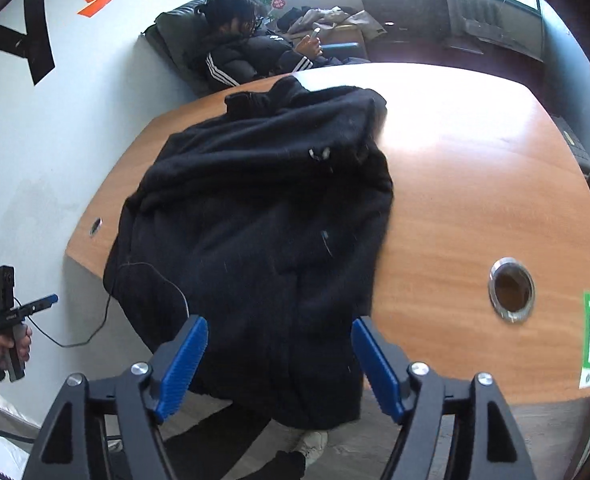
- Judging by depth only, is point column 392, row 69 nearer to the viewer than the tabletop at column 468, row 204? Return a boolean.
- false
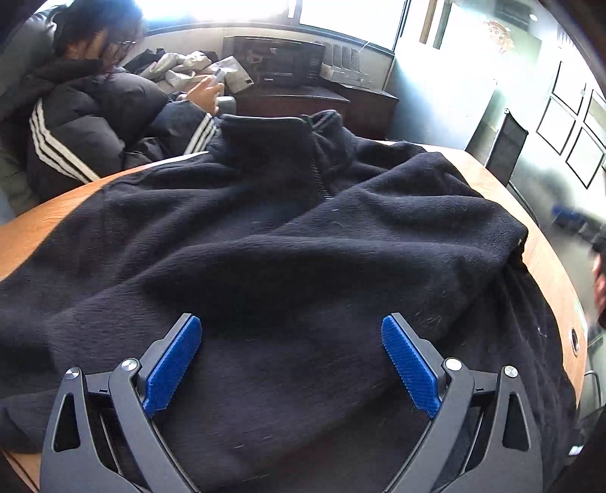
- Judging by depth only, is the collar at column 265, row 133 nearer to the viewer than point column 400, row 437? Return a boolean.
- false
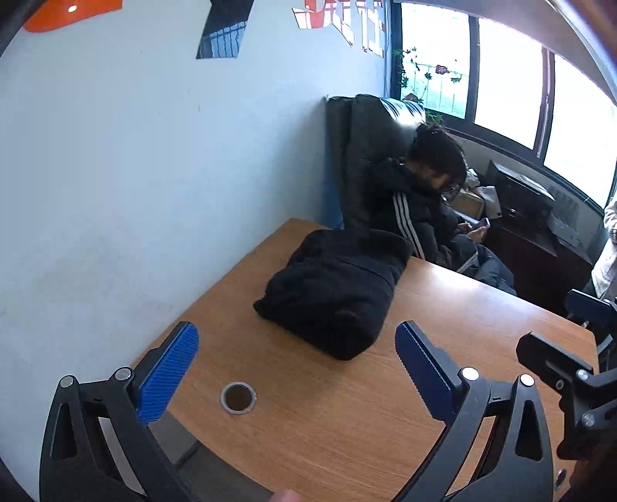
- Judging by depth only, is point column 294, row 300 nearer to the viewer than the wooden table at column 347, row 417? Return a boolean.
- false
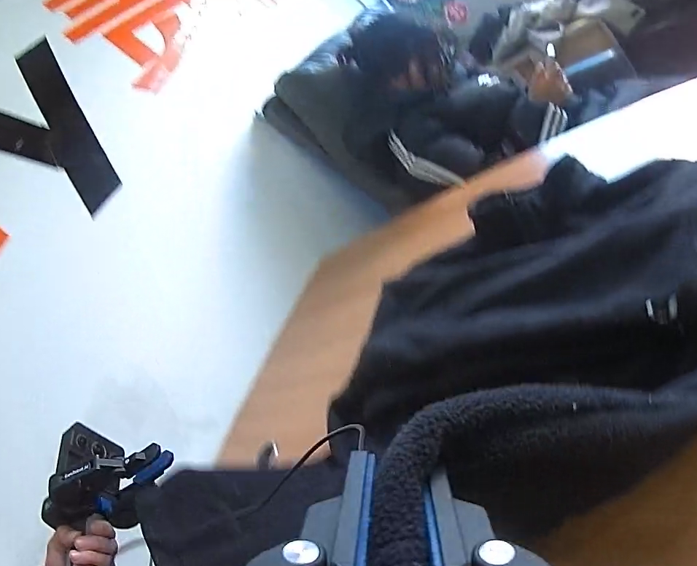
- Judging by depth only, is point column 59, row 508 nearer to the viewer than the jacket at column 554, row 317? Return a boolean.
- false
